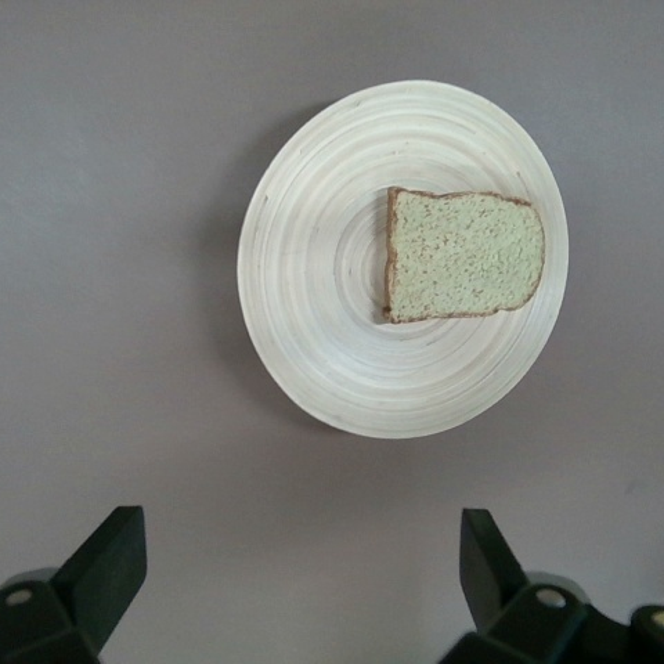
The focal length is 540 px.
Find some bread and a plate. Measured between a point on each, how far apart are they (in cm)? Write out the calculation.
Bread: at (465, 252), depth ≈ 47.3 cm
Plate: at (370, 376), depth ≈ 48.7 cm
Offset across the image ≈ 13.9 cm
Depth offset = 48.7 − 47.3 = 1.4 cm
Total distance = √(offset across the image² + depth offset²) = √(13.9² + 1.4²) = 14.0 cm
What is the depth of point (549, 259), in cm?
48.9
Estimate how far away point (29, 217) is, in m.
0.404
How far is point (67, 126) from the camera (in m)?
0.398
